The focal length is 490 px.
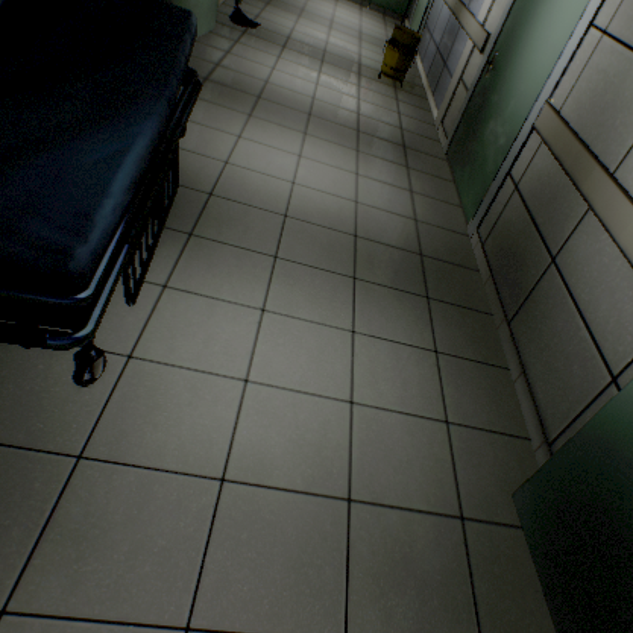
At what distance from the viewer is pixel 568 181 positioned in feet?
8.81

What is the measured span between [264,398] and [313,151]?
9.07 feet

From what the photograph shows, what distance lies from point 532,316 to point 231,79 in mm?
3844

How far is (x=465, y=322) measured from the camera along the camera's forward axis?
3021mm

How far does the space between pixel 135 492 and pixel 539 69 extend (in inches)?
144

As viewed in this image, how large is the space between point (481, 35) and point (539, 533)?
475cm

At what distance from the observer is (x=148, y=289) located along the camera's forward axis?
253 cm

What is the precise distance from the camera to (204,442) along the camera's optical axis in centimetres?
197

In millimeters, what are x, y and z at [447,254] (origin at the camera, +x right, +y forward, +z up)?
(1002, 3602, 471)

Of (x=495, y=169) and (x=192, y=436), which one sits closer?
(x=192, y=436)

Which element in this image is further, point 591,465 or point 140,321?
point 140,321

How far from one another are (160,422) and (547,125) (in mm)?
2844

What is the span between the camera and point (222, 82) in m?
4.85

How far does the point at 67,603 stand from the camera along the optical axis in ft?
4.88

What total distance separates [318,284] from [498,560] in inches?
68.2

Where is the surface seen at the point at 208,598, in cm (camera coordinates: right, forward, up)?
(-33, 157, -90)

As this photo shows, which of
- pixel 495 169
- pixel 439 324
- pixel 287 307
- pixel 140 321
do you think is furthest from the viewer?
pixel 495 169

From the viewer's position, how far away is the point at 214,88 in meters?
4.68

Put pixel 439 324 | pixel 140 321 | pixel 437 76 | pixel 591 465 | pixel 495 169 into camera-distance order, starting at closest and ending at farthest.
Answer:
pixel 591 465, pixel 140 321, pixel 439 324, pixel 495 169, pixel 437 76

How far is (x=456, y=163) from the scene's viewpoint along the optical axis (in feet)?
15.6

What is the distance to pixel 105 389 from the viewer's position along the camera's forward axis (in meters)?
2.05

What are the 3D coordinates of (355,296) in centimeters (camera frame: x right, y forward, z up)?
(25, 292, 12)

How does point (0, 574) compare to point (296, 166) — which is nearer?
point (0, 574)
